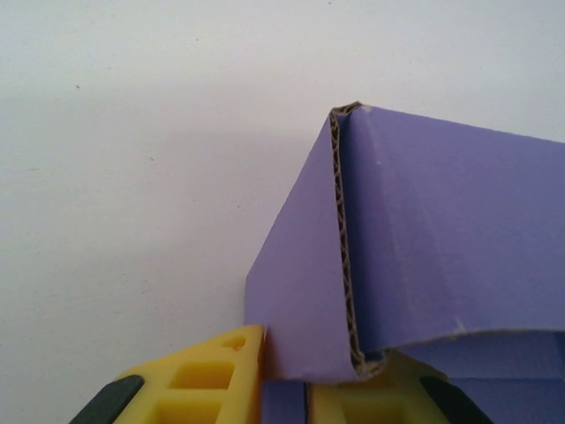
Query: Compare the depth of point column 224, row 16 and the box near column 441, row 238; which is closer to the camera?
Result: box near column 441, row 238
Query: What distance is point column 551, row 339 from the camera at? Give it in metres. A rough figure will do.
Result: 0.17
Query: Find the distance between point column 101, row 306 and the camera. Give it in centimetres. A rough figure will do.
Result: 13
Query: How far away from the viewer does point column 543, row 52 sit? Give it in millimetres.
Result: 309
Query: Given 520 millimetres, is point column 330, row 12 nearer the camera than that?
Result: Yes
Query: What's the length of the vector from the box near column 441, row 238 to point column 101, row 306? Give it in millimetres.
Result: 124
